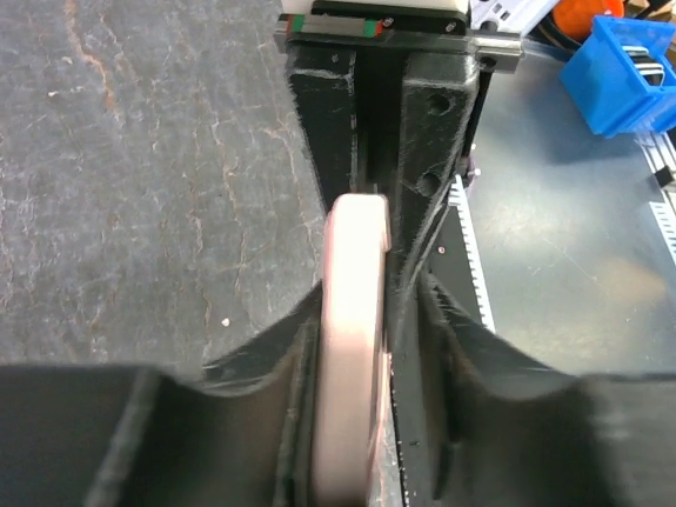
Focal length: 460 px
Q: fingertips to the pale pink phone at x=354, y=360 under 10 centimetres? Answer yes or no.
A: Yes
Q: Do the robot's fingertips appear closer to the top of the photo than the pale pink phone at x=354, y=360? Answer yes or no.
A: Yes
